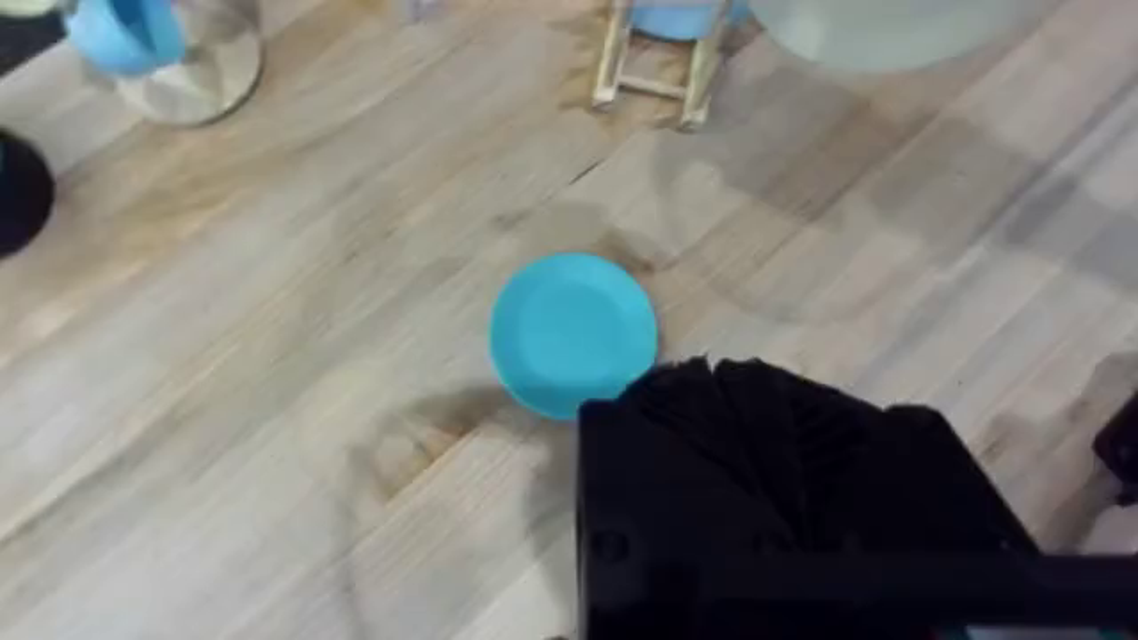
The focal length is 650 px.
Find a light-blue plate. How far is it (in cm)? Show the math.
Pixel: (575, 319)
Edges: (496, 370), (644, 293)
Apparent size = sqrt((644 - 496)**2 + (370 - 293)**2) = 167 px
Physical size ~ 11.5 cm
Distance from the camera = focal length * physical size / apparent size = 650 * 11.5 / 167 = 44.8 cm
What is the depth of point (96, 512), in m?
0.407
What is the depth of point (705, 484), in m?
0.135
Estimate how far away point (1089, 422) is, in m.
0.457
